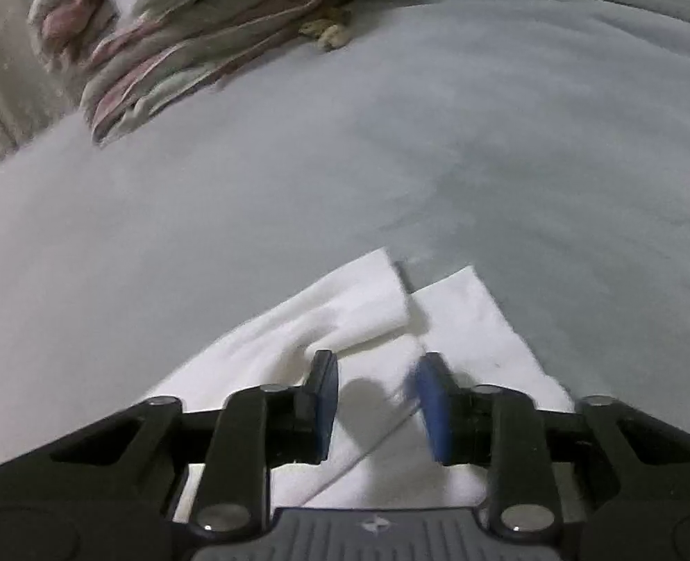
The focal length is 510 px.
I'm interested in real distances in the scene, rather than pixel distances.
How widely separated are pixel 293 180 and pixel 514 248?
0.520 ft

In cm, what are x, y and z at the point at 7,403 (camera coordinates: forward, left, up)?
(27.5, 21.7, -8.2)

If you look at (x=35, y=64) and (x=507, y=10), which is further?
(x=35, y=64)

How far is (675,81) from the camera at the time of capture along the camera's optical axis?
7.93 inches

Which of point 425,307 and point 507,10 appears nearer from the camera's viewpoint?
point 425,307

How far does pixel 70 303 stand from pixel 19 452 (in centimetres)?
12.8

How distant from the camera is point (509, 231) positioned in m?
0.200

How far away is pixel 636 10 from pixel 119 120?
647mm

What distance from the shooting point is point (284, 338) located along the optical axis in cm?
19.6

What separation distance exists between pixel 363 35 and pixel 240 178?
0.750ft

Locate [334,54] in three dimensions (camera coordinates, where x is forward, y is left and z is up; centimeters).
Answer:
(47.0, 1.2, 21.8)

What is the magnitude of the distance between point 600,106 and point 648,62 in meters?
0.044

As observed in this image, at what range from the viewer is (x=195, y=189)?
0.372m

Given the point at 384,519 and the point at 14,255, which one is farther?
the point at 14,255

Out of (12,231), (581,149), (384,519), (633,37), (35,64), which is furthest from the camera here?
(35,64)

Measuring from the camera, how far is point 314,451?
0.310 ft

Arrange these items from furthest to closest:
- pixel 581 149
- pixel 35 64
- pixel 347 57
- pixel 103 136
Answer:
pixel 35 64 > pixel 103 136 > pixel 347 57 > pixel 581 149

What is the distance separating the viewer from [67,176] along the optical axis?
2.054 ft

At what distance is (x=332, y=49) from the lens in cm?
49.1

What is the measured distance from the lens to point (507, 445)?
0.076 metres

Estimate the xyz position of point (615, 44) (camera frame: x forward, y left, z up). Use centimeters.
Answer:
(24.3, -15.3, 13.2)

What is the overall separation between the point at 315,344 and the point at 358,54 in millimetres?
337

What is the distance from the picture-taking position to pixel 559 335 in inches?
6.22
